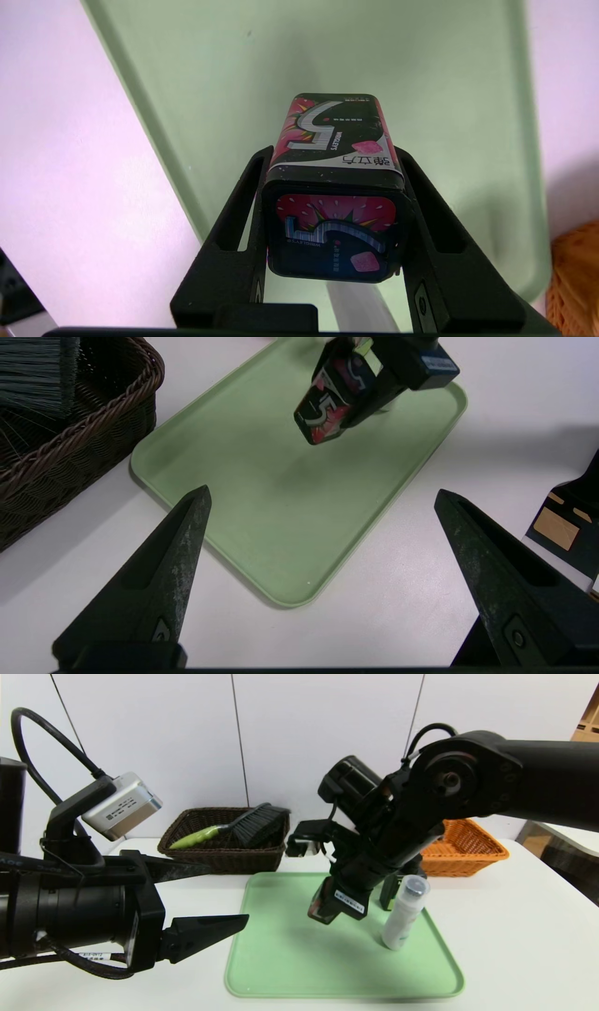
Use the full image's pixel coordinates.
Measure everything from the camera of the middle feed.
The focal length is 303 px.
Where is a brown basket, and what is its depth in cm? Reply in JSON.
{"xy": [93, 431], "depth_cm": 26.0}
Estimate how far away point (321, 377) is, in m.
0.255
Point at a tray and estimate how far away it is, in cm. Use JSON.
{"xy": [261, 514], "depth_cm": 33.8}
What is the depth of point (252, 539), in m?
0.328
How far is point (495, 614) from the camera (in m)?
0.087
